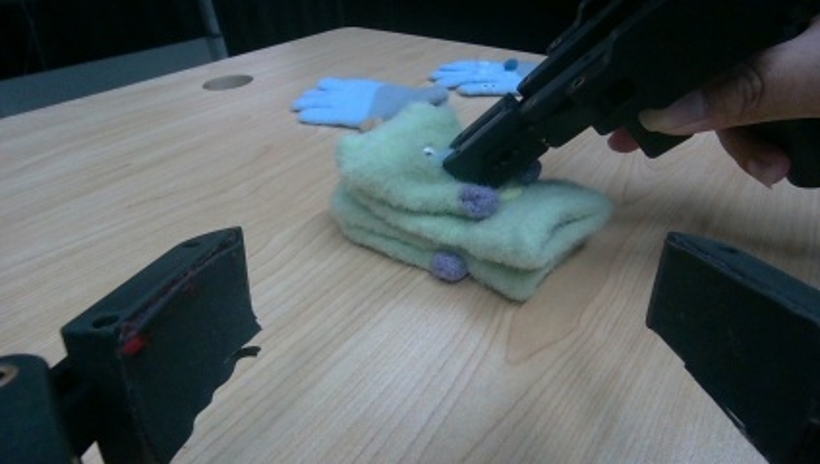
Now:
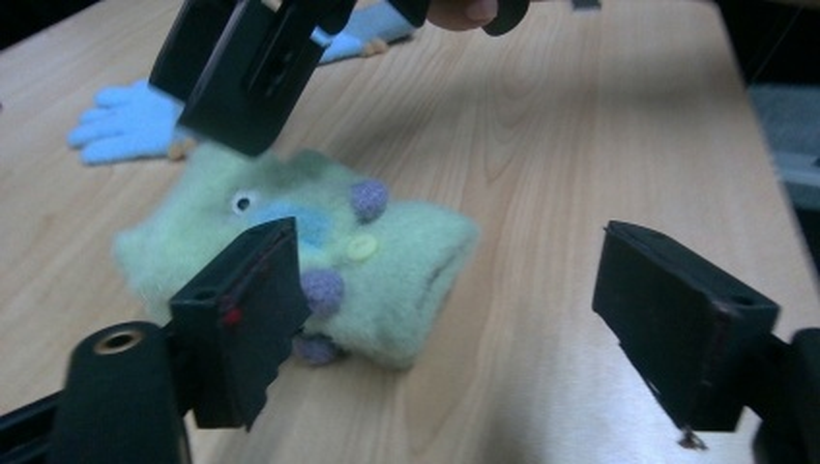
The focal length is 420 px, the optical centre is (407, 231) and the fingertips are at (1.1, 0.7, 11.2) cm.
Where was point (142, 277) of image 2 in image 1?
[356, 165]
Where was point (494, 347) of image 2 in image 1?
[599, 314]
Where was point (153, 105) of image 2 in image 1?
[358, 93]
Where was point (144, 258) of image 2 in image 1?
[361, 153]
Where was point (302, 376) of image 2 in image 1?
[430, 285]
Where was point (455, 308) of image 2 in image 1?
[568, 278]
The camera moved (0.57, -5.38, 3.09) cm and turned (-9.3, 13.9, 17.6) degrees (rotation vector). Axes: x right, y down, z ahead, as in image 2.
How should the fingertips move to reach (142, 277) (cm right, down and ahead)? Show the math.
In image 1: (356, 165)
Lens distortion: small
With the camera's turn undone = (356, 165) rotated by (9.3, -13.9, -17.6) degrees = (213, 124)
Parallax in y = 124 - 277 = -153 px
Pixels from centre = 124 - 231 = -107 px
Depth = (focal length · move down - pixels from centre · move ahead) / parallax = (420 · (-5.38) - (-107) · 3.09) / (-153) = (-2259.6 - (-330.63)) / (-153) = -1928.97 / (-153) = 12.6 cm
Right of the camera ≈ -8.1 cm
Down from the camera ≈ 1.4 cm
Offset = (right, down, depth) - fingertips = (-8.1, 1.4, 12.6) - (1.1, 0.7, 11.2) = (-9.2, 0.7, 1.4) cm
Between the fingers? no
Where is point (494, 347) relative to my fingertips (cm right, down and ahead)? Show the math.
In image 1: (599, 314)
Lens distortion: small
With the camera's turn undone = (599, 314) rotated by (9.3, -13.9, -17.6) degrees = (491, 200)
Parallax in y = 200 - 347 = -147 px
Pixels from centre = 200 - 231 = -31 px
Depth = (focal length · move down - pixels from centre · move ahead) / parallax = (420 · (-5.38) - (-31) · 3.09) / (-147) = (-2259.6 - (-95.79)) / (-147) = -2163.81 / (-147) = 14.7 cm
Right of the camera = (x - centre x) · depth / focal length = (494 - 407) · 14.7 / 420 = 3.0 cm
Down from the camera = (y - centre y) · depth / focal length = (347 - 231) · 14.7 / 420 = 4.1 cm
Offset = (right, down, depth) - fingertips = (3.0, 4.1, 14.7) - (1.1, 0.7, 11.2) = (1.9, 3.4, 3.5) cm
Between the fingers? no
